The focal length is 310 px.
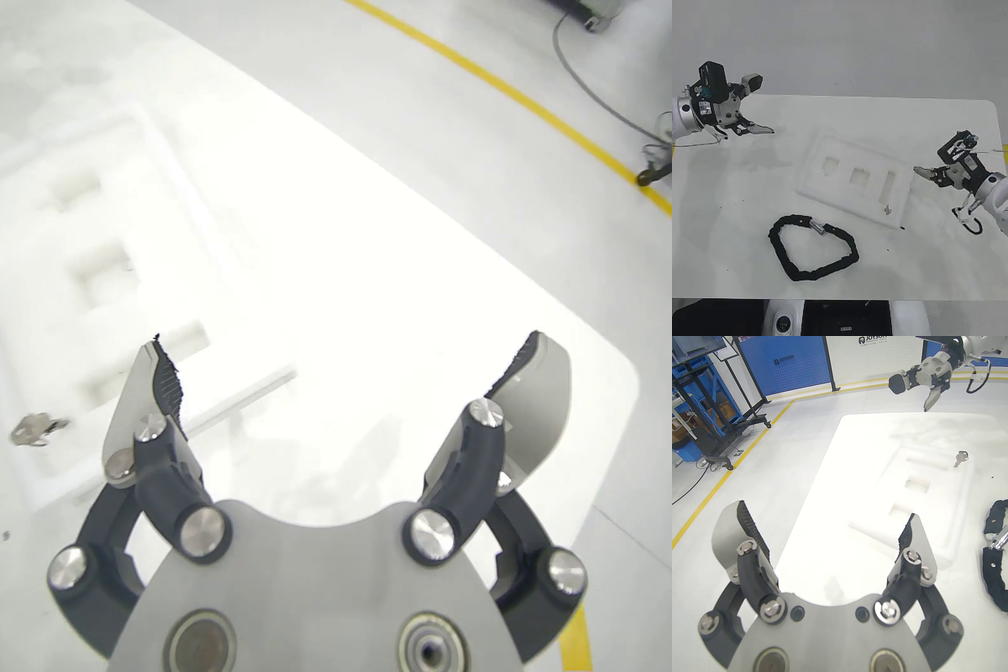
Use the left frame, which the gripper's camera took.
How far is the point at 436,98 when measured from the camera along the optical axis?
1279mm

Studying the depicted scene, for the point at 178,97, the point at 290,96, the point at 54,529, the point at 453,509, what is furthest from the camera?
the point at 290,96

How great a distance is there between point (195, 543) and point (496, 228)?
129.9 centimetres

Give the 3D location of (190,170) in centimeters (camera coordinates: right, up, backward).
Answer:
(-15.3, 17.1, -30.2)

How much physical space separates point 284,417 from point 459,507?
0.207 metres

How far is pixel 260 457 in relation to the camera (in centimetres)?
24.9

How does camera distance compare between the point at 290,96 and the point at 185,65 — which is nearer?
the point at 185,65

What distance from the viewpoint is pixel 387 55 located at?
1323 mm

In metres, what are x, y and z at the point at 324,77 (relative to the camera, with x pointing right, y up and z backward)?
(-0.053, 1.098, -1.229)

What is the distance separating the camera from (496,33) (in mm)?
1509

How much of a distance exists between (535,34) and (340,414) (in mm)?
2508

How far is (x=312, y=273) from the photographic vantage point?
29.1 centimetres

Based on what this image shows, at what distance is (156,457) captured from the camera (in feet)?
0.258

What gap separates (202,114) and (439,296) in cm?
32.8

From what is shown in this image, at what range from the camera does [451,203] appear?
1.120 m

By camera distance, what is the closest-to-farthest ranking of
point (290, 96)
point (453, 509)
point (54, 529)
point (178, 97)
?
point (453, 509)
point (54, 529)
point (178, 97)
point (290, 96)

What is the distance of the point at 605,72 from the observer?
1.572 meters

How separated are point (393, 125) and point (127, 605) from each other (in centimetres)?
148.2

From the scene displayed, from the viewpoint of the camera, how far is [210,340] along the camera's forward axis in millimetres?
238

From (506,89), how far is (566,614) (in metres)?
1.959

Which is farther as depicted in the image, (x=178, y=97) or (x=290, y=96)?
(x=290, y=96)

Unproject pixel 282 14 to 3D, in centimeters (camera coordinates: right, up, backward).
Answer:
(-25.6, 154.3, -132.5)

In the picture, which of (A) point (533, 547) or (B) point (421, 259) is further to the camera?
(B) point (421, 259)
